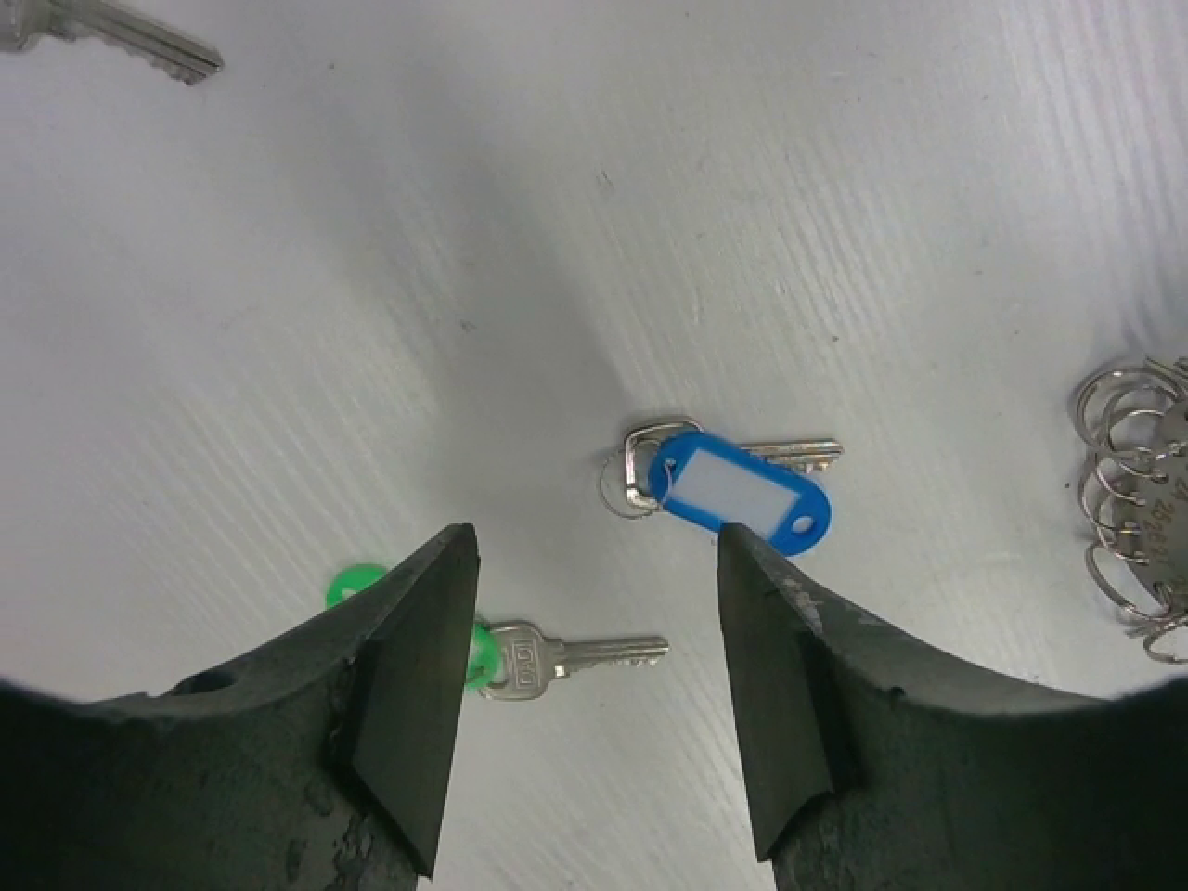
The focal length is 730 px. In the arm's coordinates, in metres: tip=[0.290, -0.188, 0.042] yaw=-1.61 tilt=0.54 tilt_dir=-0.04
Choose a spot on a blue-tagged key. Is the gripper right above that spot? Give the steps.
Blue-tagged key: pixel (708, 481)
Where the gripper would land: (594, 483)
Error right in the picture ≈ 0.028 m
Error up in the picture ≈ 0.001 m
Picture right, in the arm's axes = (cos(yaw), sin(yaw)) = (cos(-1.61), sin(-1.61)) = (-0.039, -0.999)
Picture up, in the arm's axes = (-sin(yaw), cos(yaw)) = (0.999, -0.039)
Move = error right × picture right + error up × picture up = 0.028 × (-0.039, -0.999) + 0.001 × (0.999, -0.039) = (0.000, -0.028) m
New position = tip + move = (0.290, -0.188) + (0.000, -0.028) = (0.290, -0.216) m
Length of the move = √(0.000² + (-0.028)²) = 0.028 m
Lined up (within 0.02 m)? 0.028 ≥ 0.02, so no
